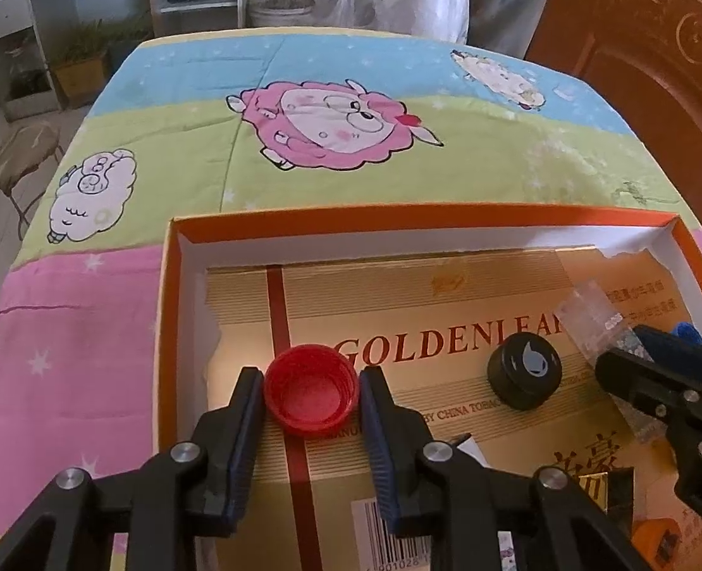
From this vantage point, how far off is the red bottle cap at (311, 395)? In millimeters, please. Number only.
123
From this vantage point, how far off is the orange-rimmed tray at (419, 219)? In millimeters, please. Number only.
152
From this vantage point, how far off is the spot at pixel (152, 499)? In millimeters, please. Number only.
60
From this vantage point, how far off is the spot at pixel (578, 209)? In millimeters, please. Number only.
167
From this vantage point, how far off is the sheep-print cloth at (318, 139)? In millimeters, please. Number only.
216
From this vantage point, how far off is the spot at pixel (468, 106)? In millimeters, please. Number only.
265
